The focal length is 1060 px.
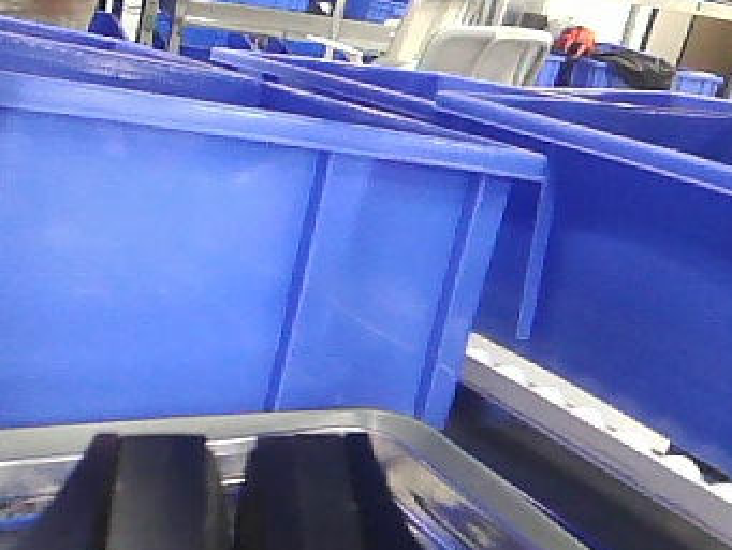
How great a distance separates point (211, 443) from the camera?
1.676ft

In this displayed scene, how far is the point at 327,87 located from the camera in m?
0.823

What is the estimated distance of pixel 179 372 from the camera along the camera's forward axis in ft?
1.823

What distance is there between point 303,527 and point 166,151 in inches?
16.52

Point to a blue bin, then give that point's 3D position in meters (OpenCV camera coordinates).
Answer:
(24, 263), at (-0.160, -0.005, 0.482)

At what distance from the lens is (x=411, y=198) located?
0.600m

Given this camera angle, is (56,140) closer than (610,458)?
Yes

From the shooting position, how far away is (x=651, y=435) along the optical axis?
66.4cm

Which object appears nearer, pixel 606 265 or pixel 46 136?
pixel 46 136

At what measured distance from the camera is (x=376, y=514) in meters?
0.100

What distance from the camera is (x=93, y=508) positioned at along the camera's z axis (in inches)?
3.79

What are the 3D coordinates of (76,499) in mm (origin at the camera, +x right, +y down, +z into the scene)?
(-27, 21, 98)

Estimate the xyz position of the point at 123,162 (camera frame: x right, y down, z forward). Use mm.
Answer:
(-114, -53, 487)

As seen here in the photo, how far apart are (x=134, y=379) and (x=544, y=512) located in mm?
217

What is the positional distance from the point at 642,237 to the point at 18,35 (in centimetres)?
45.6

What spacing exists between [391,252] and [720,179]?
18.6 centimetres

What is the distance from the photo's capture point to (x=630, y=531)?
636 mm

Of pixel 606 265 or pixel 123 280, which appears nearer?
pixel 123 280
